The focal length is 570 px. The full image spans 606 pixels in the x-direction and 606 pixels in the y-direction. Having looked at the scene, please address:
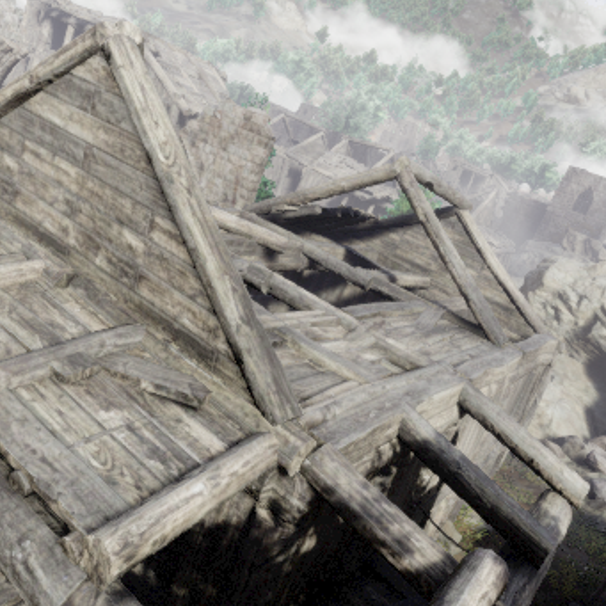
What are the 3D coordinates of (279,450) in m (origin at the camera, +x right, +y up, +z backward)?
(-0.24, -1.51, -5.77)

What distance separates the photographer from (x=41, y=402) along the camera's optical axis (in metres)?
5.55

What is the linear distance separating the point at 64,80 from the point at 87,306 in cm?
309

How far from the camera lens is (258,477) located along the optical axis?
18.4 ft

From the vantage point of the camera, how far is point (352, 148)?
62.2 m

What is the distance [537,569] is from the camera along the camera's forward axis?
6814mm

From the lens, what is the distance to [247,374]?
6086 mm

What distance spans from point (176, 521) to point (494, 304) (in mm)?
15502

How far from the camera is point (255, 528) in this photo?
585 cm

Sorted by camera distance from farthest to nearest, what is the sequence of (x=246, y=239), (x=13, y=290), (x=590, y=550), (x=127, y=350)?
(x=590, y=550) → (x=246, y=239) → (x=13, y=290) → (x=127, y=350)

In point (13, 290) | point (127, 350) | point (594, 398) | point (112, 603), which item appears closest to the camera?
point (112, 603)

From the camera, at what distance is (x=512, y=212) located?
66642 millimetres

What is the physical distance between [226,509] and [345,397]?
201 cm

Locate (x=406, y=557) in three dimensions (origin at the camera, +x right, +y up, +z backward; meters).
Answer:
(0.96, -2.37, -5.23)

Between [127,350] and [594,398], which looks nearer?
[127,350]

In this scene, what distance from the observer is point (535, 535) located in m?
6.75

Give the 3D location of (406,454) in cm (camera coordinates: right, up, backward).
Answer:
(148, -217, -810)

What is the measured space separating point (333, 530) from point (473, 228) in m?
13.7

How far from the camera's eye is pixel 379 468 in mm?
7290

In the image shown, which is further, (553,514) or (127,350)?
(553,514)

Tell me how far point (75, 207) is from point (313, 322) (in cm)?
421

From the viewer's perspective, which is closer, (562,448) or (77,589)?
(77,589)

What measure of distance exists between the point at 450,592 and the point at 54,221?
22.2 feet
